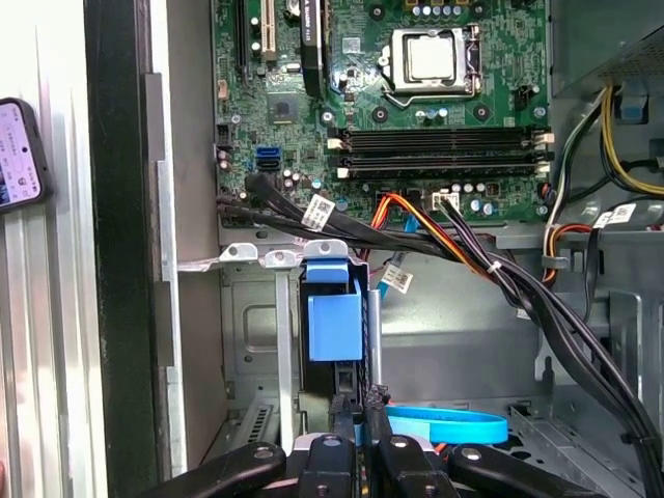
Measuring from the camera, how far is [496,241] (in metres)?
0.313

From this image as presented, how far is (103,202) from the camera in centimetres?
14.3

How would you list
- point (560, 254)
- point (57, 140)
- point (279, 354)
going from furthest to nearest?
1. point (57, 140)
2. point (560, 254)
3. point (279, 354)

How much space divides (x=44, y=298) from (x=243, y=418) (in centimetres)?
18.2

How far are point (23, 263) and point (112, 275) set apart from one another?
0.777ft

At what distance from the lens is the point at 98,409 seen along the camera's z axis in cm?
32.0

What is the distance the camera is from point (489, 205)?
0.973ft

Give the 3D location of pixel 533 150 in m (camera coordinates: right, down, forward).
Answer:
(0.145, -0.074, 0.293)

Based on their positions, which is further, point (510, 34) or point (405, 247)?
point (510, 34)

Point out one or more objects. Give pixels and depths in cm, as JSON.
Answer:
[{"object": "green motherboard", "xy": [416, 103], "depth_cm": 30.1}]

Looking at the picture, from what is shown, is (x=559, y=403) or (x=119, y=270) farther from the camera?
(x=559, y=403)

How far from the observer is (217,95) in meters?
0.296

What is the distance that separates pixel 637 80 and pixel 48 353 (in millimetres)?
479

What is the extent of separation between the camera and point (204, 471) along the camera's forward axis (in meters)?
0.095

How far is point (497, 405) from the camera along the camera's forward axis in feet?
1.059

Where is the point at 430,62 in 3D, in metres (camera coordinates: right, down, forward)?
(0.071, -0.138, 0.296)

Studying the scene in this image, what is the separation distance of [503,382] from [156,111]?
1.017ft

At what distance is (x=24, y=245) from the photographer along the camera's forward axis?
315mm
